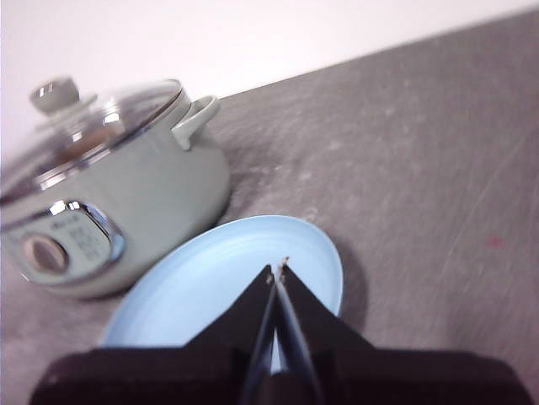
Along where the gripper points, the separation between its tips and the plate seen at (x=197, y=282) is 18.1 cm.
Depth aside, aligning with the plate seen at (x=197, y=282) needs a move of 7.1 cm to the left and 12.2 cm down.
